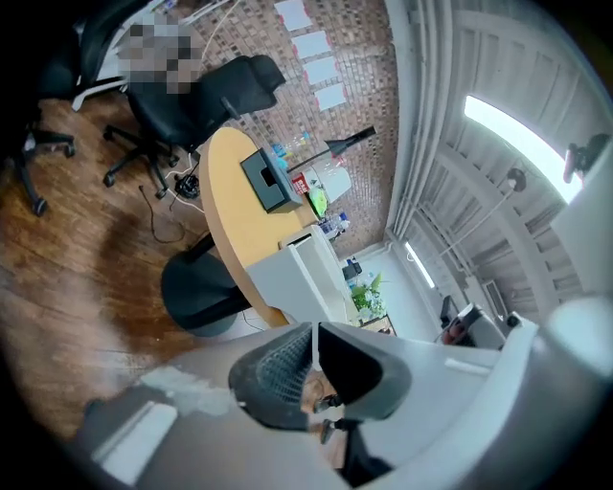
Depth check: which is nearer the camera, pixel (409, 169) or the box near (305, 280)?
the box near (305, 280)
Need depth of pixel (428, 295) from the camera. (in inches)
~103.1 inches
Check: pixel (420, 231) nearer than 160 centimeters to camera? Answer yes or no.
no
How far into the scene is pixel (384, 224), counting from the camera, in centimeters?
~330.9 centimeters
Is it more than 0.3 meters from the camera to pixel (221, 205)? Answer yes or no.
no
